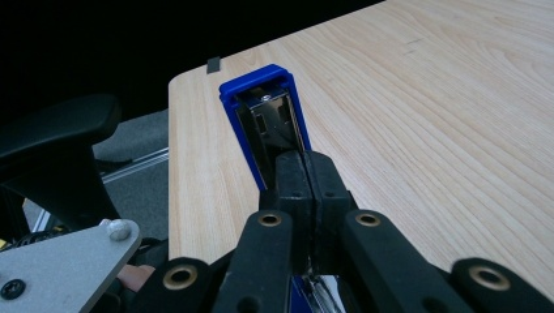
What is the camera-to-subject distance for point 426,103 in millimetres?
262

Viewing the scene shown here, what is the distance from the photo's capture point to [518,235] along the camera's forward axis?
0.538ft

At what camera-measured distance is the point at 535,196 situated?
7.00 inches

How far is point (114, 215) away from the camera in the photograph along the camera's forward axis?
1.352 ft

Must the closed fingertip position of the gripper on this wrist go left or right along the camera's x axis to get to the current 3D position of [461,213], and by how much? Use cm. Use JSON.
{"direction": "right", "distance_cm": 11.1}

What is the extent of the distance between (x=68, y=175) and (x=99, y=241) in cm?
32.6

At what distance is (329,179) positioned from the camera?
0.291 feet

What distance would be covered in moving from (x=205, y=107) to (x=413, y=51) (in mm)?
257

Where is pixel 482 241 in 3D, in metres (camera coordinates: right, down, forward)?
(0.122, 0.051, 0.166)

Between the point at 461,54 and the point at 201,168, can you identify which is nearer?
the point at 201,168

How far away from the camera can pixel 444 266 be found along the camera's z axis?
0.530 ft

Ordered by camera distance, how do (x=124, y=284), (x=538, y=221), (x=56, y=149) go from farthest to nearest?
(x=56, y=149) > (x=538, y=221) > (x=124, y=284)

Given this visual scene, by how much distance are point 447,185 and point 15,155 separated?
391 mm

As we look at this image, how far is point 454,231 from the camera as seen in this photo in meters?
0.17

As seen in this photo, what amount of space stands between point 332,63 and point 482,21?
185 mm

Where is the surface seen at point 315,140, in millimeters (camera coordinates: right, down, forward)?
(36, -15, 264)

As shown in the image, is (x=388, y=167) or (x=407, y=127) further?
(x=407, y=127)

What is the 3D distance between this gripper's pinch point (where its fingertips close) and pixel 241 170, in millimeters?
151

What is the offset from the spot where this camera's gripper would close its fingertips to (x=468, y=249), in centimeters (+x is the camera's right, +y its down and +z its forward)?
(10.4, 4.8, 5.2)

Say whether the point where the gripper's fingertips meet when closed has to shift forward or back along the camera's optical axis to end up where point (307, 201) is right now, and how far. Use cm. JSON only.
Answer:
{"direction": "back", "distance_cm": 3.2}

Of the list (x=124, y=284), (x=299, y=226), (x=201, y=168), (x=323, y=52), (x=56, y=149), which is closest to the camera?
(x=299, y=226)

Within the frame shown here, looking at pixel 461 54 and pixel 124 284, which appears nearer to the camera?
pixel 124 284

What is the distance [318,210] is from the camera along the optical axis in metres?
0.08

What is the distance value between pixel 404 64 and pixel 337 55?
0.09 m

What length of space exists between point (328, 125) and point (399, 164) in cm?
7.8

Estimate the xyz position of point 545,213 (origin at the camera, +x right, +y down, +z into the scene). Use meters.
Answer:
(0.161, 0.034, 0.169)

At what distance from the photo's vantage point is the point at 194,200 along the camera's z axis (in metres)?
0.25
